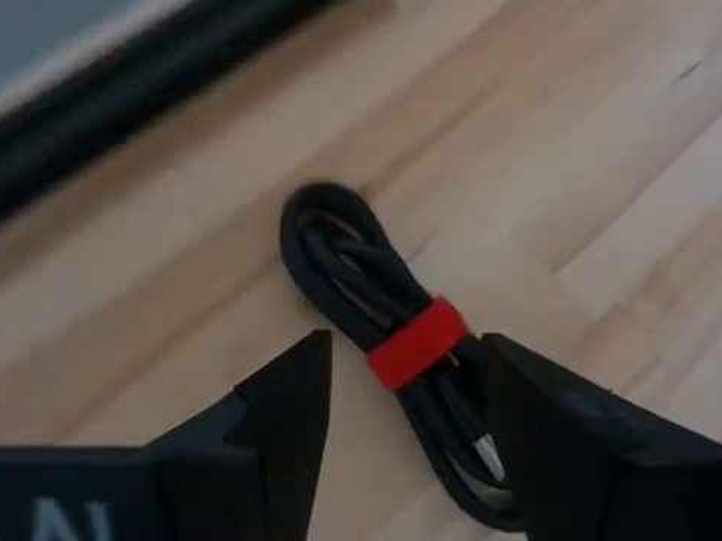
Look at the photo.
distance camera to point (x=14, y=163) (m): 0.145
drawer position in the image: no drawer in this image
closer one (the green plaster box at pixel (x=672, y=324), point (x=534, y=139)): green plaster box not visible
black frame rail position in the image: (x=68, y=105)
